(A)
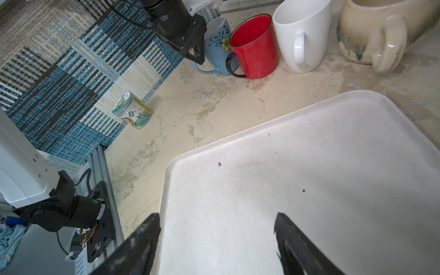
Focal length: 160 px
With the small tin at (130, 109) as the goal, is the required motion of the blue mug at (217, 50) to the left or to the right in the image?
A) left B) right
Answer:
A
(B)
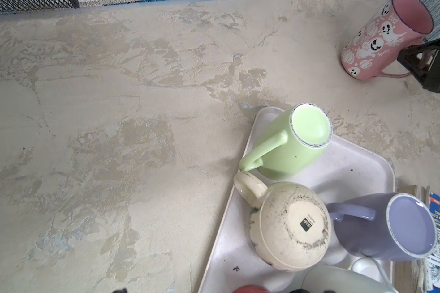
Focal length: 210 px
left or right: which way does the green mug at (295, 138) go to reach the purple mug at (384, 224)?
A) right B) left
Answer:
A
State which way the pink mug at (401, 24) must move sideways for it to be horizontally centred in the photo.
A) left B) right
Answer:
A
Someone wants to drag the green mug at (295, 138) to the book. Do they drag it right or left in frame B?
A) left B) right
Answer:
B
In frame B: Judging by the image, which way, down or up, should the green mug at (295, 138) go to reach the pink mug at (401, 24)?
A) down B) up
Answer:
B
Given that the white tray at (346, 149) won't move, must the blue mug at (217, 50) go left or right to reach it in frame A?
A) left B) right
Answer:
B
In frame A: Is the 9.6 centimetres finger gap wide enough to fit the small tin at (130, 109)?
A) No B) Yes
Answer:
B
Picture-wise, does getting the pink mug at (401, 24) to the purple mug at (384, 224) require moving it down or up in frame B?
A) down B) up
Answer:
A
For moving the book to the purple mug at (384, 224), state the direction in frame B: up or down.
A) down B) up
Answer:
B
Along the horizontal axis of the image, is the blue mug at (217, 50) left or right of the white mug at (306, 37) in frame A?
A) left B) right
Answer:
A
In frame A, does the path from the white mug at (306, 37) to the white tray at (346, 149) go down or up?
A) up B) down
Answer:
B
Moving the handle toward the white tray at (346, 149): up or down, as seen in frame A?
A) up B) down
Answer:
B
